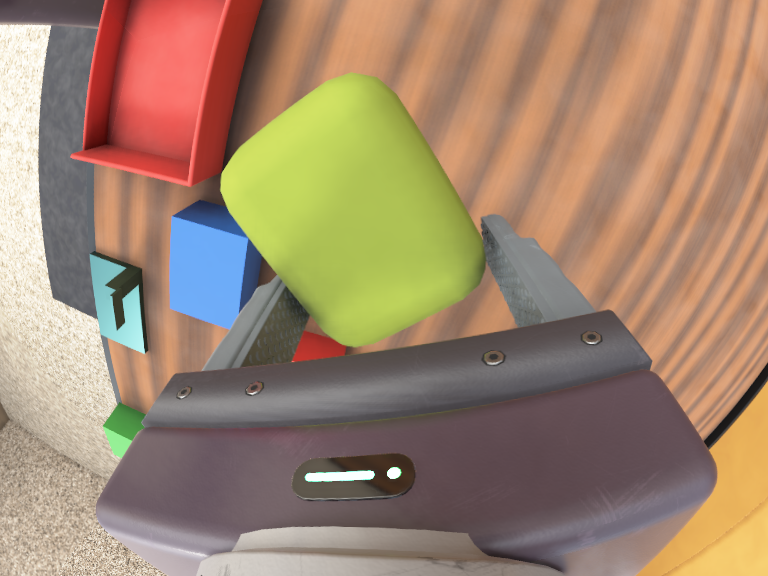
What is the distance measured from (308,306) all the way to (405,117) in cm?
8.0

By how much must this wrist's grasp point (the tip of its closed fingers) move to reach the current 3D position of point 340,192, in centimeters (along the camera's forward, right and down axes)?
(-6.8, -2.1, -1.4)

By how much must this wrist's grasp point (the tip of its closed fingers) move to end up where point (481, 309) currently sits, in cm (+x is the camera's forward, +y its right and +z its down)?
(13.0, 7.9, 3.6)

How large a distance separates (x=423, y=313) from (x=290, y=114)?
3.46 inches

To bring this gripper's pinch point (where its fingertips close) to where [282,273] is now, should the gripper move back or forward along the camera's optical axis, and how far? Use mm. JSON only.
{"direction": "back", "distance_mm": 49}

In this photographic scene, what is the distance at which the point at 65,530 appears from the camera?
1.663 metres

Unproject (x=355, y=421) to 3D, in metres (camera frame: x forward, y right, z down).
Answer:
(0.062, -0.005, 0.024)

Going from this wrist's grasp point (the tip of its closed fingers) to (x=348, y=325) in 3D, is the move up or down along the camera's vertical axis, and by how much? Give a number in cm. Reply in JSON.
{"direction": "down", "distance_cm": 3.2}

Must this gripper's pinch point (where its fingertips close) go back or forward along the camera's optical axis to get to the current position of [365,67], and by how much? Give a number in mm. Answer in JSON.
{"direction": "forward", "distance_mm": 41}

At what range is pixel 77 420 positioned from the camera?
1.834 meters

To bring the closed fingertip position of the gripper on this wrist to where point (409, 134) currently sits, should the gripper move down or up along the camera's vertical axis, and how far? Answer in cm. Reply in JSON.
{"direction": "up", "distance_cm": 3.3}

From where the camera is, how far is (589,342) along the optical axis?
63 millimetres

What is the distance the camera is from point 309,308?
0.471 feet

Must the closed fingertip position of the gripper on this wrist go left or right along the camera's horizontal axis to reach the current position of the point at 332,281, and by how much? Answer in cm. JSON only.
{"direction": "left", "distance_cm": 2.5}

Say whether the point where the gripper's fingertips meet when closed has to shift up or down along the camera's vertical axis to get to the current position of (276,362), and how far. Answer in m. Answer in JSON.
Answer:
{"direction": "down", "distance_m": 0.044}

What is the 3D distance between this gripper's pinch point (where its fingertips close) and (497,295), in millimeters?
155

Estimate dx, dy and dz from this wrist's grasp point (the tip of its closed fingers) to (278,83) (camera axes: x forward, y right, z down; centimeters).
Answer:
(4.7, -8.4, -13.2)

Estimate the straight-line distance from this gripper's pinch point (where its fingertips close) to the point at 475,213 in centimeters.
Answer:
11.7

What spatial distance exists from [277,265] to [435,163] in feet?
0.225

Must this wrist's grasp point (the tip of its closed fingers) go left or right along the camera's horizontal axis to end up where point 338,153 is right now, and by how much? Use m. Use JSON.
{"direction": "left", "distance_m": 0.021}
